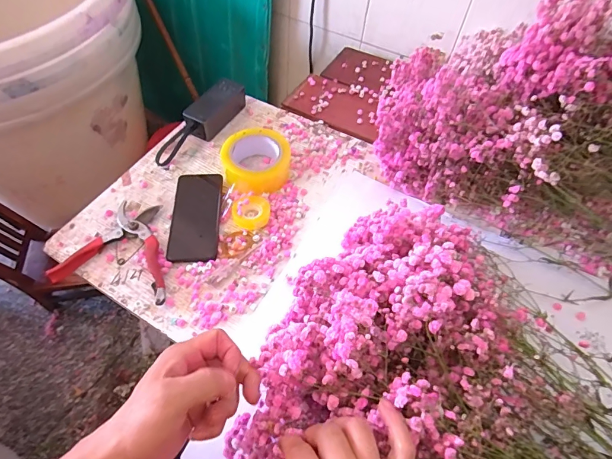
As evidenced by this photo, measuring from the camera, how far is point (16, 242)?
3.253ft

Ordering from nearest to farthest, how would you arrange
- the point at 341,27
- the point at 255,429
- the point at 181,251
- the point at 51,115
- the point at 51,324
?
the point at 255,429 < the point at 181,251 < the point at 51,115 < the point at 341,27 < the point at 51,324

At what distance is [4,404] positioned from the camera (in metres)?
0.991

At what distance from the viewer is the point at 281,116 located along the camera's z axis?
30.62 inches

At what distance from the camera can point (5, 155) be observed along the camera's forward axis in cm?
89.9

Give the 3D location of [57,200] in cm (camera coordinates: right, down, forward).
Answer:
(-70.8, -8.2, 105.0)

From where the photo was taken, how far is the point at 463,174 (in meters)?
0.630

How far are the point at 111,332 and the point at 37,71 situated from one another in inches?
29.21

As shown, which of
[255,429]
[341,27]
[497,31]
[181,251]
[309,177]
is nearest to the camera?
[255,429]

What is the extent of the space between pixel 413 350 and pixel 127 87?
103.4 centimetres

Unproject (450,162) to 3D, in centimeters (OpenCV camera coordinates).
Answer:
(21.6, -10.1, 61.6)

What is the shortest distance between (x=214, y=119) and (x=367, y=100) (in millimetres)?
313

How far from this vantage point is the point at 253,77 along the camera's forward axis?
1.158 meters

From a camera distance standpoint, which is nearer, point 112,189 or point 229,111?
point 112,189

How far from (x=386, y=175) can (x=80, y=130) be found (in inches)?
30.82

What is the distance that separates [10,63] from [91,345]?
0.781 m

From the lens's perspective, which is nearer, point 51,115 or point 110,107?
point 51,115

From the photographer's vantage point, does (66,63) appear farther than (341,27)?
No

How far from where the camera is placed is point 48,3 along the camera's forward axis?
4.479ft

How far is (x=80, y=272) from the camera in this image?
54.8 cm

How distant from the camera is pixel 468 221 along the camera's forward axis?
2.111 ft

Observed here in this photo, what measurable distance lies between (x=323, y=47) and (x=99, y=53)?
0.545m

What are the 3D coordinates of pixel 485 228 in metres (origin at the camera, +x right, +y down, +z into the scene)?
(0.270, -0.001, 0.624)
